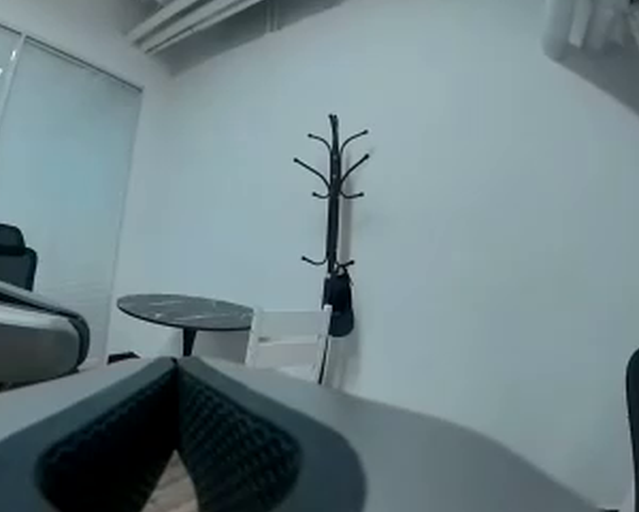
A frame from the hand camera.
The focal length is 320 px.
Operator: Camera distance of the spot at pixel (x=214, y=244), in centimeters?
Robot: 204.9 centimeters
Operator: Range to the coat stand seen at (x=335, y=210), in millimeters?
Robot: 1561 millimeters
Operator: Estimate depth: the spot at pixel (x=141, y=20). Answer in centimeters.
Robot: 202.5 centimeters
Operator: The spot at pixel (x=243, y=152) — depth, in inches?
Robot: 79.3 inches
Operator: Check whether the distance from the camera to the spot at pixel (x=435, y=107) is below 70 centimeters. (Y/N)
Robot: N
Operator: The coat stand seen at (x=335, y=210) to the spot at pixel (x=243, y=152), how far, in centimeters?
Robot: 84.9 centimeters
